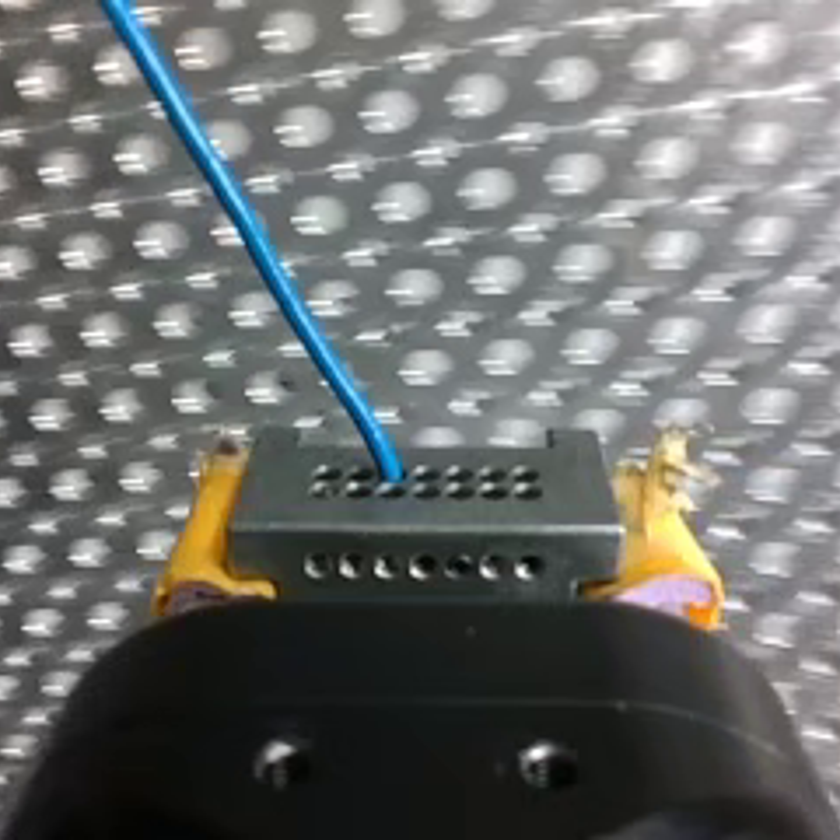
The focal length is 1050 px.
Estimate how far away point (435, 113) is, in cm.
23.4
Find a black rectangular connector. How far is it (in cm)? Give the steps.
Location: (498, 526)
Opposite edges: (232, 516), (617, 516)
Span in pixels = 617 - 232 = 385 px
Actual span: about 4.3 cm
Depth = focal length * actual span / span in pixels = 1050 * 4.3 / 385 = 11.7 cm
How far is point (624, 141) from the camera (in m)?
0.229
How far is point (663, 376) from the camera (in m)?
0.246
